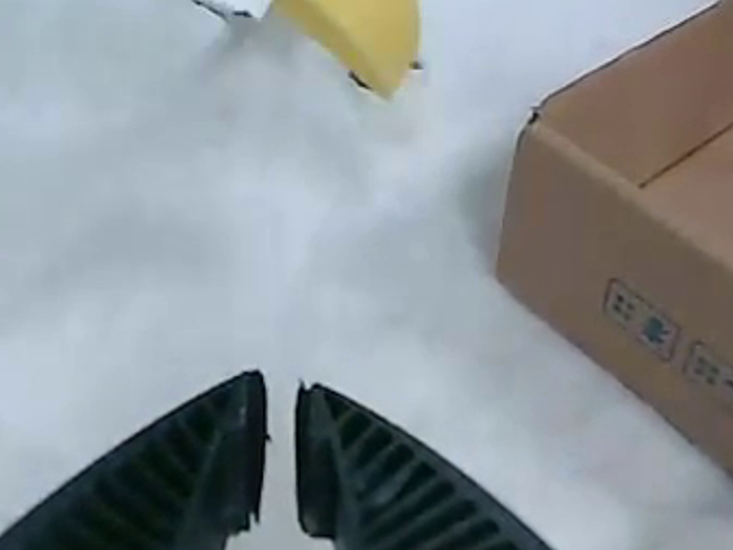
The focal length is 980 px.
From this vantage point, how far off is the surface at (662, 5), in mm? No need to be exact. The camera is 355 mm from the surface at (662, 5).
The surface at (240, 172) and the surface at (229, 342): which of them is farther from the lens? The surface at (240, 172), by depth.
How far is the surface at (401, 177) from me, looking through this camera, in mm? No need to be exact. About 292 mm from the camera.
Estimate the camera's range to the surface at (151, 481). (in mm) No need to be exact. Looks like 109 mm.
In terms of distance to the camera, which is greater: the surface at (3, 122) or the surface at (59, 346)? Looks like the surface at (3, 122).
How much is the distance from the surface at (240, 172) to the surface at (401, 177), in mm? No need to be exact. I'd say 48 mm.
what's the real distance the surface at (151, 481) to the surface at (662, 5)
(in mm) No need to be exact. roughly 303 mm
